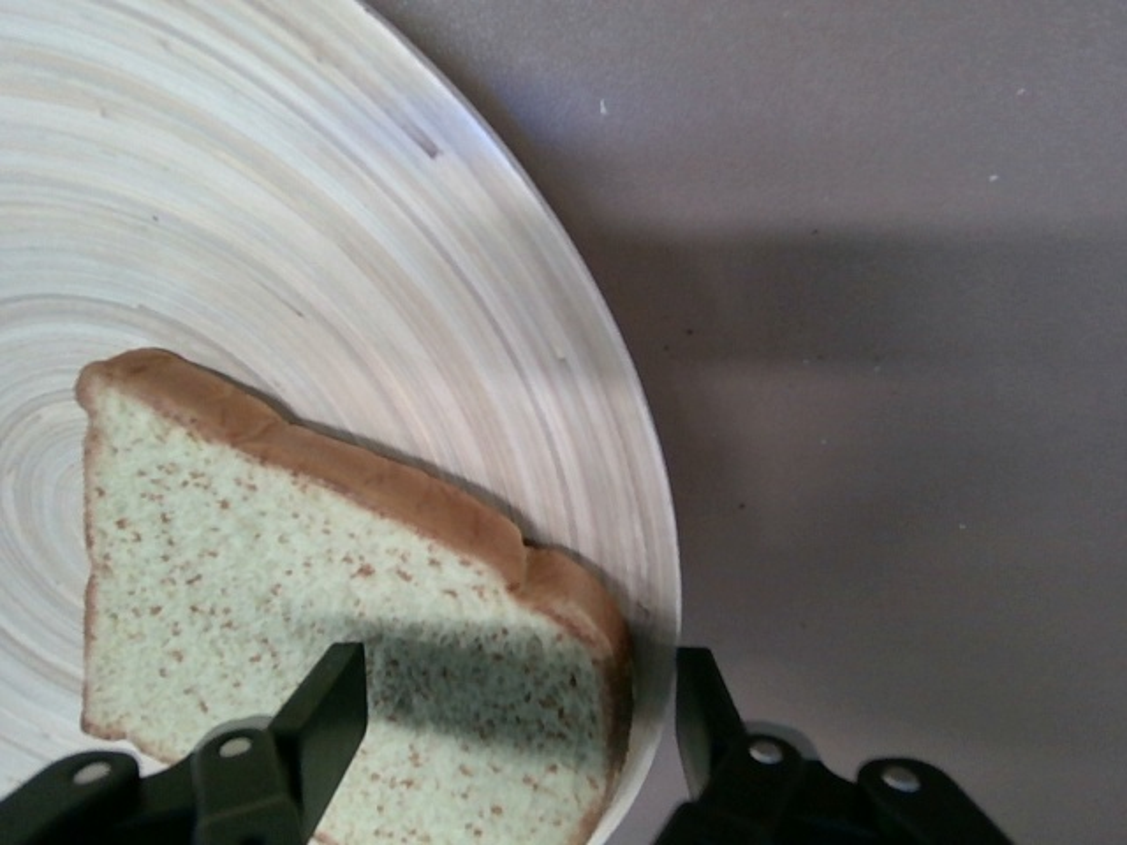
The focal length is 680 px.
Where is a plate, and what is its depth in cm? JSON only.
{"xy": [252, 189], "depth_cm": 13.7}
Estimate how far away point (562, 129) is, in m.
0.144
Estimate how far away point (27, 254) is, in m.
0.157
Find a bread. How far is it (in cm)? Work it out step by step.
Position in the image: (256, 541)
Endpoints: (87, 523), (617, 770)
Size in the image = √((617 − 87)² + (770 − 523)²) = 585 px
Actual size ≈ 14.3 cm
Depth = focal length × actual size / size in the image = 680 × 14.3 / 585 = 16.6 cm
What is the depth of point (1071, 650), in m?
0.176
